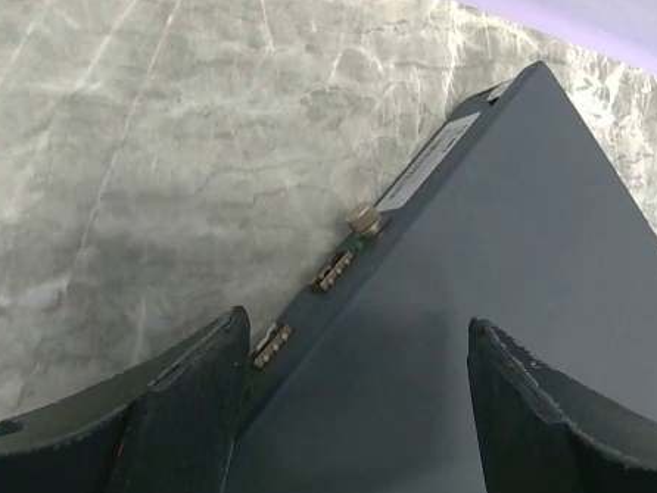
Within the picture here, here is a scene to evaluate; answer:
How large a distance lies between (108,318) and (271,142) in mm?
74

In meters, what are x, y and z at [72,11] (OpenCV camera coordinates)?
(-0.071, -0.066, 0.168)

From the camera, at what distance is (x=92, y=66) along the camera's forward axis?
0.169 m

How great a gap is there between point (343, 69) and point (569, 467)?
0.542 feet

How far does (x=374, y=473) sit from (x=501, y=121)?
0.113 meters

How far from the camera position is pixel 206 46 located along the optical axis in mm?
184

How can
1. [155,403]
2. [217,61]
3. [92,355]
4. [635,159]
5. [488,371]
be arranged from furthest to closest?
[635,159], [217,61], [92,355], [488,371], [155,403]

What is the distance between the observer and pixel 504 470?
0.348ft

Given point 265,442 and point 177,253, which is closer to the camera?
point 265,442

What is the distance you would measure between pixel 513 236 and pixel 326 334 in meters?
0.070

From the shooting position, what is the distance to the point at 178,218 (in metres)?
0.177

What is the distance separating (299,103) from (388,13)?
5.3 centimetres

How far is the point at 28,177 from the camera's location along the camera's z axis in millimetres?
160

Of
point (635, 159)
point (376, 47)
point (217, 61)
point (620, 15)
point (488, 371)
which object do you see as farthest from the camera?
point (635, 159)

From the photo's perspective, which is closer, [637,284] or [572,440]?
[572,440]

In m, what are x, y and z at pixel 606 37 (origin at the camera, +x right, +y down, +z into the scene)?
(0.134, -0.101, 0.268)

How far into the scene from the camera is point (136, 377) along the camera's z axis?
102 mm

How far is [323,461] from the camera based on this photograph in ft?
0.472

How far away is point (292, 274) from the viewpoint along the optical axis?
0.192 m

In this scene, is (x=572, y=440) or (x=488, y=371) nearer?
(x=572, y=440)

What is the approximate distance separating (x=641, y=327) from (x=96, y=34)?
204mm

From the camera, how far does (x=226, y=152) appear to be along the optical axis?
0.607ft

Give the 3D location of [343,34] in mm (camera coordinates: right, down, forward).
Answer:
(6, -75, 206)
